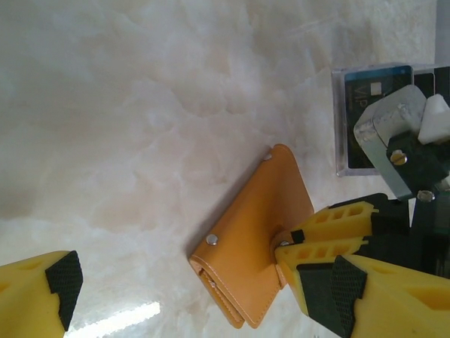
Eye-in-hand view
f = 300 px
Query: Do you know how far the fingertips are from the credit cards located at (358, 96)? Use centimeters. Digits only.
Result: 25.4
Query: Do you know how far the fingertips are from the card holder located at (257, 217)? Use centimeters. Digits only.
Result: 10.2
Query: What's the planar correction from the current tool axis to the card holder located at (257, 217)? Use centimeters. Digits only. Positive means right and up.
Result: [3.3, -4.5]
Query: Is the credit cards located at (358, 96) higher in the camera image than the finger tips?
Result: yes
